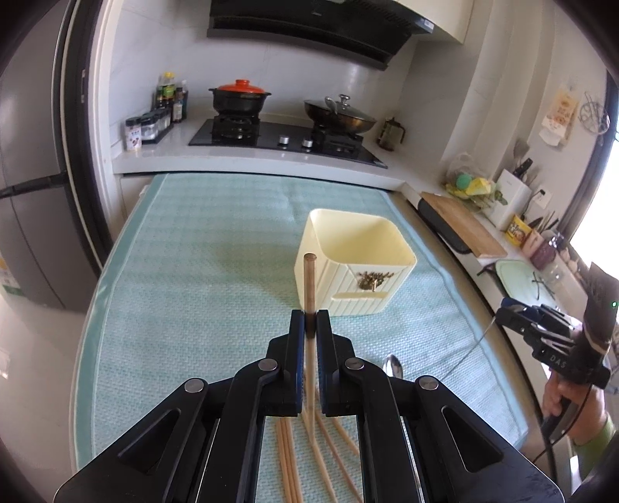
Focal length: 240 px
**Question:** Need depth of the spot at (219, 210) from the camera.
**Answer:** By my estimate, the spot at (219, 210) is 0.528 metres from the camera.

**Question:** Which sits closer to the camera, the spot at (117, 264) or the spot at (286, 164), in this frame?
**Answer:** Of the spot at (117, 264) and the spot at (286, 164), the lower depth value goes to the spot at (117, 264).

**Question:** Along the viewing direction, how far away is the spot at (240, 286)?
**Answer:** Measured from the camera, the spot at (240, 286) is 0.389 metres away.

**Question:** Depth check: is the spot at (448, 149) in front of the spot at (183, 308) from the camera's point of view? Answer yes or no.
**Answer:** No.

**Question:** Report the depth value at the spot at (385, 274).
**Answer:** The estimated depth of the spot at (385, 274) from the camera is 0.330 metres.

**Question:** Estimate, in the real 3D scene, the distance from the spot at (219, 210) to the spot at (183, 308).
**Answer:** The distance separating the spot at (219, 210) and the spot at (183, 308) is roughly 0.273 metres.

